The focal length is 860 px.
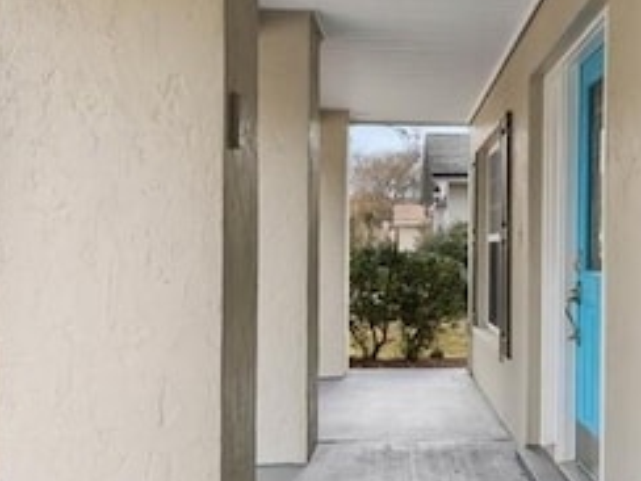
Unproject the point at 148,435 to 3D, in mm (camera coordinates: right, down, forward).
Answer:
(-500, 578, 2603)

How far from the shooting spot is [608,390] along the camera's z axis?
3.19 meters

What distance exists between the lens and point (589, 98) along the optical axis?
14.4 feet

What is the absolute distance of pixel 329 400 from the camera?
744 centimetres

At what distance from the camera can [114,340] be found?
8.57 ft

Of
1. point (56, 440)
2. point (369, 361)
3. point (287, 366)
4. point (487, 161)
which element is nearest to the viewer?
point (56, 440)

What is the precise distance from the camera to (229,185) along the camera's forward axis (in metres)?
2.72

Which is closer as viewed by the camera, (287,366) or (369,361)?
(287,366)

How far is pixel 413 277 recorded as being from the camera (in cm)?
1038

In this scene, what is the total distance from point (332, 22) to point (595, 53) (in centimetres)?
195

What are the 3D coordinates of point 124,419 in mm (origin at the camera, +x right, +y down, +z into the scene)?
(-568, 530, 2608)

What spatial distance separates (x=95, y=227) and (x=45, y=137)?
0.99 feet

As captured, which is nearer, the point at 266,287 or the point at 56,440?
the point at 56,440

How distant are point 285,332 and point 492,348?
7.86 feet

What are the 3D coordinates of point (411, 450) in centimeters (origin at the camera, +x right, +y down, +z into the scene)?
(60, 137, 554)

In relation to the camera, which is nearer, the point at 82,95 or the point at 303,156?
the point at 82,95

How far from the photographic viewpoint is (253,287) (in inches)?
123

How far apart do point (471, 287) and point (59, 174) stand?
22.3 ft

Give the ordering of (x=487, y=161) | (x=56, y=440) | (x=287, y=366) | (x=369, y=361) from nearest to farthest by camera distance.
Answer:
1. (x=56, y=440)
2. (x=287, y=366)
3. (x=487, y=161)
4. (x=369, y=361)

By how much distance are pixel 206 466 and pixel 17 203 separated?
3.13 feet

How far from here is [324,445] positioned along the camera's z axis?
5.67 m

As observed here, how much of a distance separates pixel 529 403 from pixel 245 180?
296 centimetres

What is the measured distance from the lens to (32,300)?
263cm
